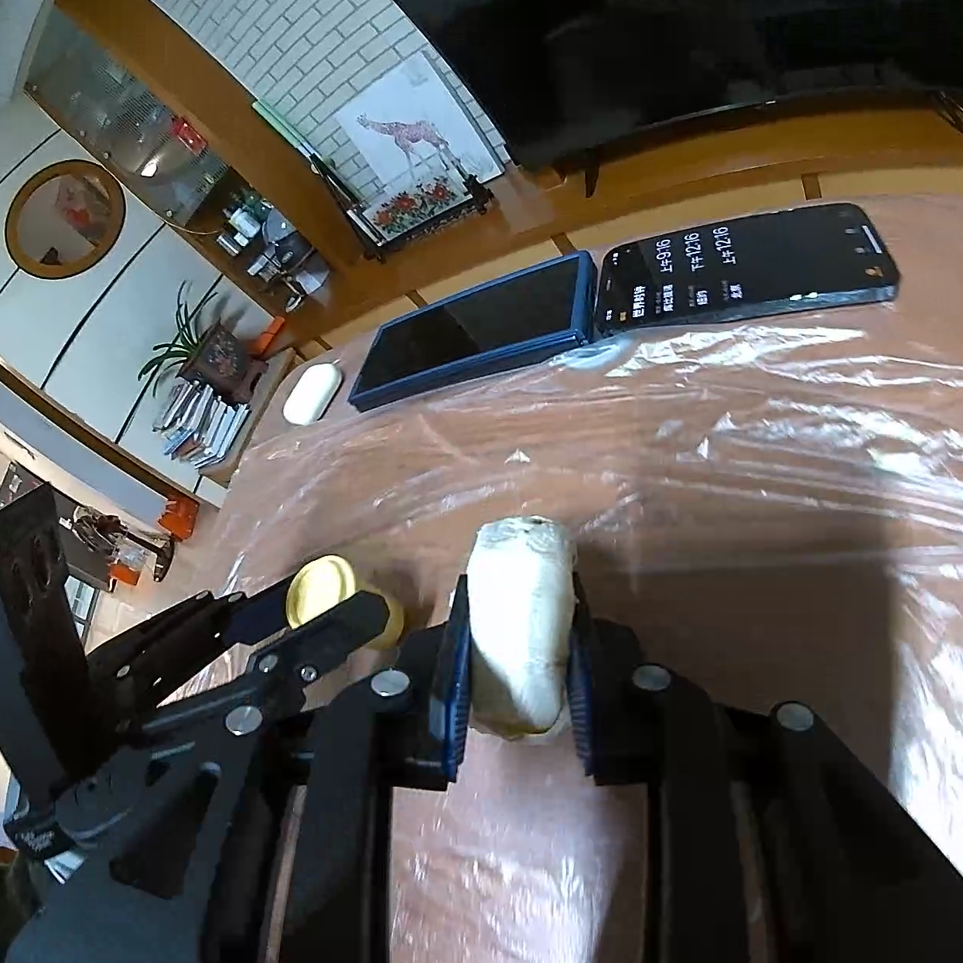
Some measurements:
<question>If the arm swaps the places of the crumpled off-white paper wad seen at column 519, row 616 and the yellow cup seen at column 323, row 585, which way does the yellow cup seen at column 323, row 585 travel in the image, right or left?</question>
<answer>right</answer>
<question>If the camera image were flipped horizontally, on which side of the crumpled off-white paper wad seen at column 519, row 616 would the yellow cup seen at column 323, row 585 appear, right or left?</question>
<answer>right</answer>
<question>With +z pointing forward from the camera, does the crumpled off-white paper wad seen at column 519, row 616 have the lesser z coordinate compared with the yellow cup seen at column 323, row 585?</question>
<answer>yes</answer>
